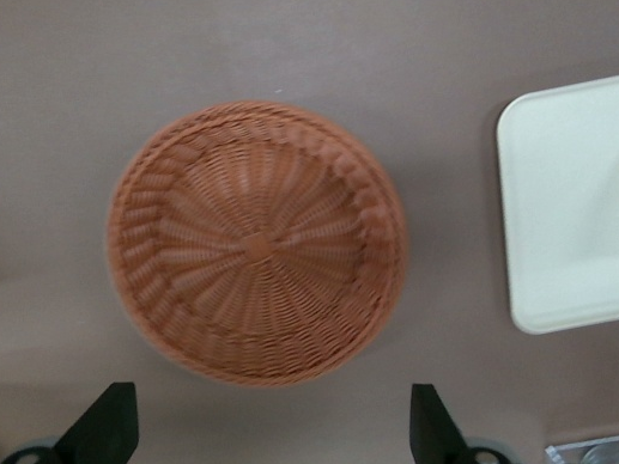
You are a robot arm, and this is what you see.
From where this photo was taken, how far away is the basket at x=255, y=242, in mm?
About 493 mm from the camera.
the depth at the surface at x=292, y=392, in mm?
It's 557 mm away.
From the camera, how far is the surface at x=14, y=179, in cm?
I'd say 49 cm.
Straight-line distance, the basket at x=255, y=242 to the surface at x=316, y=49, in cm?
I get 20 cm.
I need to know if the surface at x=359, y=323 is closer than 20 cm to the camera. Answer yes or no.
No
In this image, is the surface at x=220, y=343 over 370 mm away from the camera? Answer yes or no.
Yes
